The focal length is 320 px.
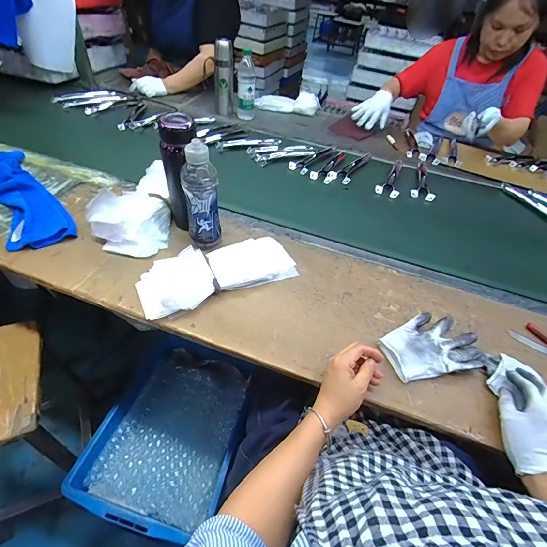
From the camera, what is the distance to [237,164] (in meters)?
1.003

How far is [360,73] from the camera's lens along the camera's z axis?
237.6 cm

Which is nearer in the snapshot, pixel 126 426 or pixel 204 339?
pixel 204 339

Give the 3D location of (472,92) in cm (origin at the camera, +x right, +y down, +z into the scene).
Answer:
(69.5, -63.2, 111.0)

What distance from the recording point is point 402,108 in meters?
1.430

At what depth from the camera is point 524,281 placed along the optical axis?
1047 mm

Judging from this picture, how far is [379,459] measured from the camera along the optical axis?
388 millimetres

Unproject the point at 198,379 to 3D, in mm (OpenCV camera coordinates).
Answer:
(-224, 319, 952)

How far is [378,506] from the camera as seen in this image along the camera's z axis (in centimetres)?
23.6

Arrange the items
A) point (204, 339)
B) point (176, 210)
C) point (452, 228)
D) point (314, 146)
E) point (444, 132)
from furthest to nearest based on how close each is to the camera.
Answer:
1. point (444, 132)
2. point (314, 146)
3. point (452, 228)
4. point (176, 210)
5. point (204, 339)

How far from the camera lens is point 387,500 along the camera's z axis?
0.245 meters

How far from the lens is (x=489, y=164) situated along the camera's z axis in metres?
1.190

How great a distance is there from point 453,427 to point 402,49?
269.7 centimetres

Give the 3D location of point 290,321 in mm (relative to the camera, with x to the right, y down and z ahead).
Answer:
(31, 90, 590)

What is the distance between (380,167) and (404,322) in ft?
2.053

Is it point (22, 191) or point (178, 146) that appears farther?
point (22, 191)

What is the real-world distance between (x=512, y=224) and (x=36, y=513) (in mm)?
1617

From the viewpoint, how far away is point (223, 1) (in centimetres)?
125.0

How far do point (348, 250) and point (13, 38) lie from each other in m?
1.233

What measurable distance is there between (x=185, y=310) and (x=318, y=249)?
12.94 inches

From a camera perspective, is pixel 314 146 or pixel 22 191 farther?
pixel 314 146

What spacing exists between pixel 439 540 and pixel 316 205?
2.861 ft

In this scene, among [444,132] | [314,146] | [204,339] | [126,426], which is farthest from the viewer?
[444,132]
